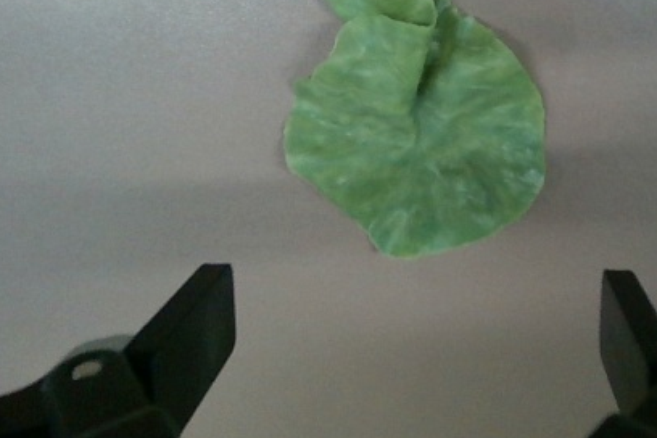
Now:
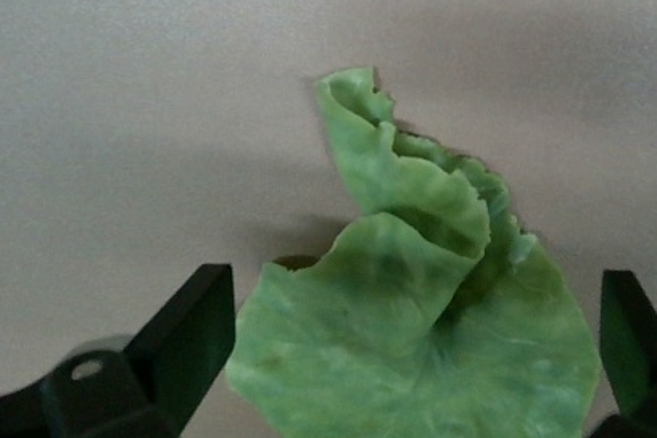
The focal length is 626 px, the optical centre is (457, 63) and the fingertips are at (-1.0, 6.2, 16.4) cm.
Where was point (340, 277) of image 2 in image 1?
[345, 67]
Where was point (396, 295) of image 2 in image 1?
[386, 69]
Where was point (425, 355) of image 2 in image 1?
[418, 115]
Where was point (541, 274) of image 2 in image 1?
[482, 39]
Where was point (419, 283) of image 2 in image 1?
[398, 56]
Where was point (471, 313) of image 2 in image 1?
[441, 77]
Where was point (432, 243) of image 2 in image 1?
[399, 23]
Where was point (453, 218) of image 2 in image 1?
[410, 9]
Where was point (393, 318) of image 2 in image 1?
[388, 86]
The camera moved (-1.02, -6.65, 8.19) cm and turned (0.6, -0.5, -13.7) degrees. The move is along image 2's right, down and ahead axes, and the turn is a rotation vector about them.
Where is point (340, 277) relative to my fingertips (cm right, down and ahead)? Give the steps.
Same point in image 1: (345, 67)
Lens distortion: small
Without the rotation = (345, 67) rotated by (-0.6, 0.5, 13.7) degrees = (352, 48)
Disparity in y = 48 - 277 = -229 px
Pixels from centre = 48 - 63 = -15 px
Depth = (focal length * move down - pixels from centre * move ahead) / disparity = (626 * (-6.65) - (-15) * 8.19) / (-229) = (-4162.9 - (-122.85)) / (-229) = -4040.05 / (-229) = 17.6 cm
Right of the camera = (x - centre x) * depth / focal length = (340 - 457) * 17.6 / 626 = -3.3 cm
Down from the camera = (y - centre y) * depth / focal length = (277 - 63) * 17.6 / 626 = 6.0 cm
Offset = (right, down, depth) - fingertips = (-3.3, 6.0, 17.6) - (-1.0, 6.2, 16.4) = (-2.3, -0.2, 1.2) cm
If I closed now, would that point be between the fingertips? maybe
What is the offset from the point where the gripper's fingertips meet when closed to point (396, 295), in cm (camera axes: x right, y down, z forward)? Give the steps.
Same point in image 1: (386, 69)
Lens distortion: small
Without the rotation = (386, 69) rotated by (-0.6, 0.5, 13.7) degrees = (391, 59)
Disparity in y = 59 - 295 = -236 px
Pixels from centre = 59 - 63 = -4 px
Depth = (focal length * move down - pixels from centre * move ahead) / disparity = (626 * (-6.65) - (-4) * 8.19) / (-236) = (-4162.9 - (-32.76)) / (-236) = -4130.14 / (-236) = 17.5 cm
Right of the camera = (x - centre x) * depth / focal length = (396 - 457) * 17.5 / 626 = -1.7 cm
Down from the camera = (y - centre y) * depth / focal length = (295 - 63) * 17.5 / 626 = 6.5 cm
Offset = (right, down, depth) - fingertips = (-1.7, 6.5, 17.5) - (-1.0, 6.2, 16.4) = (-0.7, 0.3, 1.1) cm
If I closed now, would that point be between the fingertips? maybe
